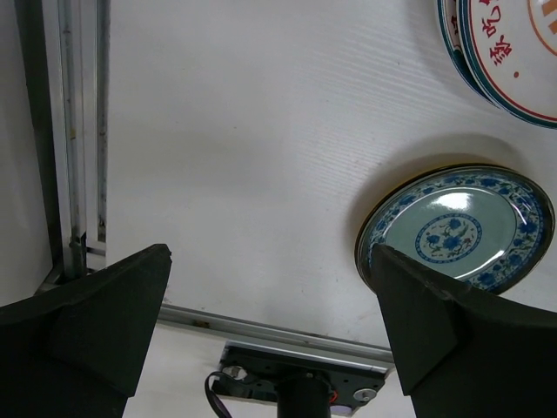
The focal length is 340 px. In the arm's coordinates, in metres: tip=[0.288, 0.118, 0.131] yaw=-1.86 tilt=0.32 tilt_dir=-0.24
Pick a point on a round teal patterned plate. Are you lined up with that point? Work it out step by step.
Round teal patterned plate: at (474, 222)
Where the gripper would land: (275, 149)
Offset right in the picture ~ 0.160 m
Offset up in the picture ~ -0.059 m
Picture right, in the arm's axes = (cos(yaw), sin(yaw)) = (cos(-1.86), sin(-1.86)) = (-0.285, -0.958)
Picture up, in the arm's axes = (-sin(yaw), cos(yaw)) = (0.958, -0.285)
Move = offset right * picture right + offset up * picture up = 0.160 * (-0.285, -0.958) + (-0.059) * (0.958, -0.285) = (-0.102, -0.136) m
Goal = tip + move = (0.288, 0.118) + (-0.102, -0.136) = (0.186, -0.018) m
Length of the move = sqrt((-0.102)**2 + (-0.136)**2) = 0.170 m
Lined up (within 0.02 m)? 0.170 >= 0.02, so no
